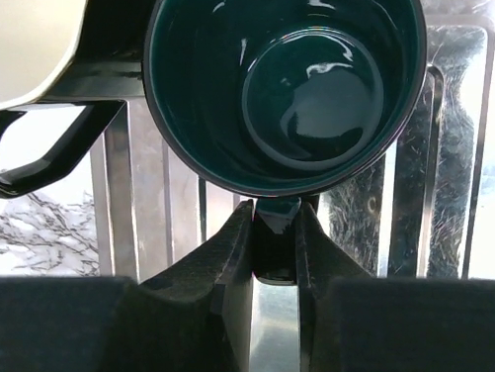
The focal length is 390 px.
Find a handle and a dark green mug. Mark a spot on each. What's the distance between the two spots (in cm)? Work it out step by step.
Handle: at (16, 182), depth ≈ 14.5 cm
Dark green mug: at (286, 46), depth ≈ 15.7 cm
Gap across the image ≈ 11.6 cm
Depth gap = 15.7 − 14.5 = 1.2 cm
Total distance = √(gap across the image² + depth gap²) = √(11.6² + 1.2²) = 11.7 cm
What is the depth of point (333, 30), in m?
0.152
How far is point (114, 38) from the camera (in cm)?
12.0
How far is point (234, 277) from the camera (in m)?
0.093
